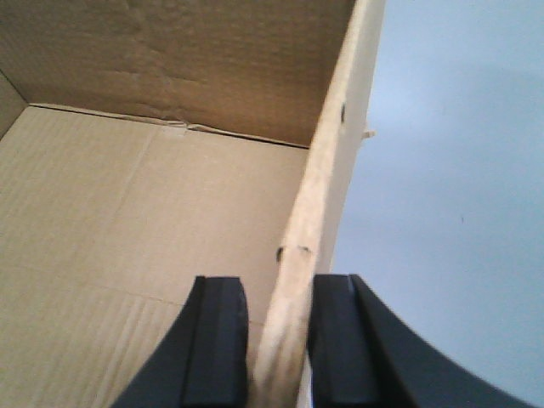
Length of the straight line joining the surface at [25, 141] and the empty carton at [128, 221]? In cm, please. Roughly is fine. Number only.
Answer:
14
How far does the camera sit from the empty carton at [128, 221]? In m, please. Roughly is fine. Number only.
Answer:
0.32
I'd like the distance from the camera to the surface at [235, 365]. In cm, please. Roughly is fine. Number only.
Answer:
8
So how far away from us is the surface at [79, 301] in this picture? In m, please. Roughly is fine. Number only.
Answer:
0.30
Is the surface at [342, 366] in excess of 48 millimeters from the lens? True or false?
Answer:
True.
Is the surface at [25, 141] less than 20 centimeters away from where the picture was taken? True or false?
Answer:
False.
